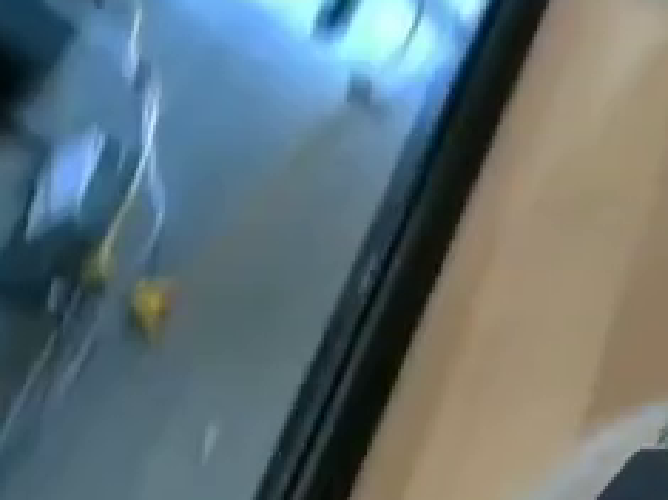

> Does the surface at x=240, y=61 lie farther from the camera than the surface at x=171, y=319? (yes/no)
Yes
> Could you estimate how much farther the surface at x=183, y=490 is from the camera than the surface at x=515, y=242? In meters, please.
1.71m
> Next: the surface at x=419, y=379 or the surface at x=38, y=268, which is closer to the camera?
The surface at x=419, y=379
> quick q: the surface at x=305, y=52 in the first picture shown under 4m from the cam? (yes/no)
Yes
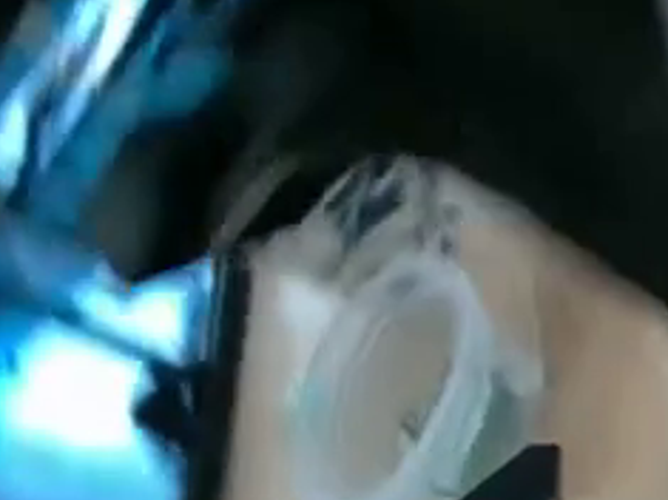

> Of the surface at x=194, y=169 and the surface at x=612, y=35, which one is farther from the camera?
The surface at x=194, y=169
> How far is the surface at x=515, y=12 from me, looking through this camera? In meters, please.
0.13m
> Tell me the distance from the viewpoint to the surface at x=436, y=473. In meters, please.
0.31m
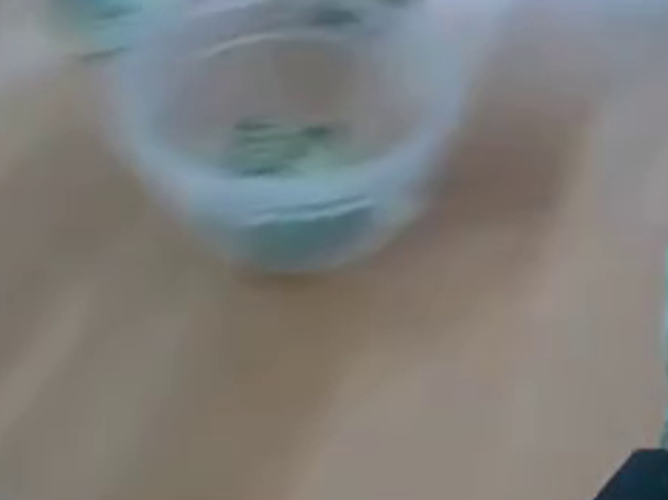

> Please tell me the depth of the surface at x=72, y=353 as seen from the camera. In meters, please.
0.30m
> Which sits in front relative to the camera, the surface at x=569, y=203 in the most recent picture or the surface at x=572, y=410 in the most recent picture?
The surface at x=572, y=410 in the most recent picture
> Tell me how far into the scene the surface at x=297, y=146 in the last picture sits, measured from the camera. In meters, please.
0.35m
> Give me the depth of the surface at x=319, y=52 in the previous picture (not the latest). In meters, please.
0.14m
